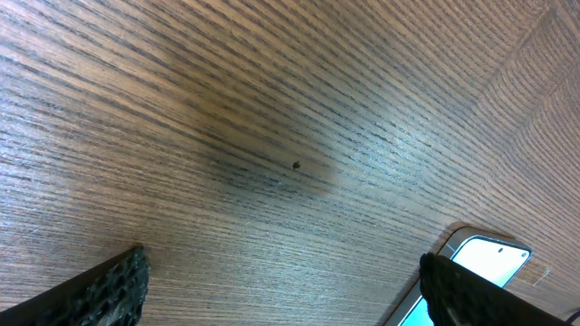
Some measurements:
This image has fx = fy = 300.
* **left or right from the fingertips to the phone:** right
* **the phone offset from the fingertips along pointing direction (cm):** 5.3
